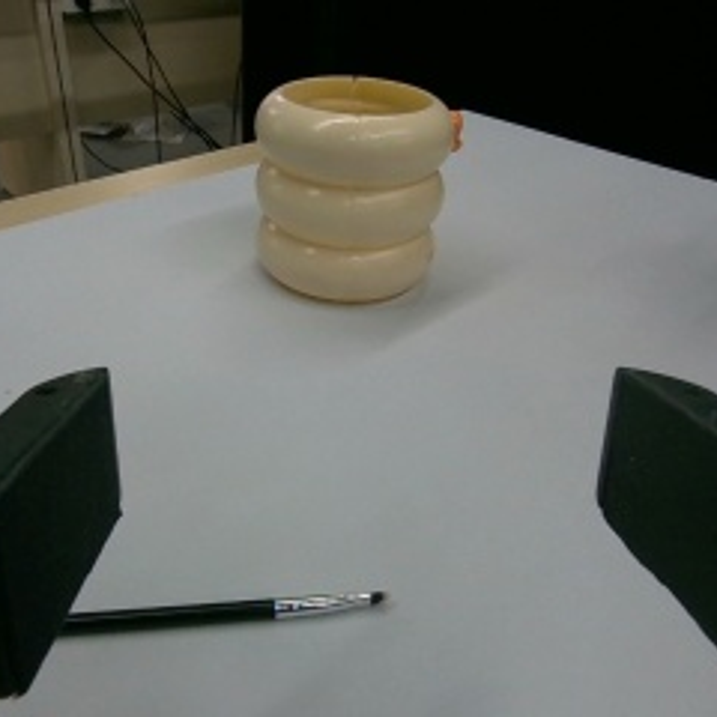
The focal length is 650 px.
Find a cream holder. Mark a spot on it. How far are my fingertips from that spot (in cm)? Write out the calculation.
Where the fingertips would meet: at (362, 402), depth ≈ 11.4 cm
Cream holder: at (357, 135), depth ≈ 30.1 cm
Forward = object depth - fingertip depth = 30.1 - 11.4 = 18.7 cm
Right of the fingertips ≈ 1.3 cm
Down from the fingertips ≈ -11.1 cm
Distance = sqrt(forward^2 + right^2 + down^2) = sqrt(18.7^2 + 1.3^2 + (-11.1)^2) = 21.8 cm
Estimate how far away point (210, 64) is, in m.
1.537
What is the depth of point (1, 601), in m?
0.066
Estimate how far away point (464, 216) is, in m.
0.466
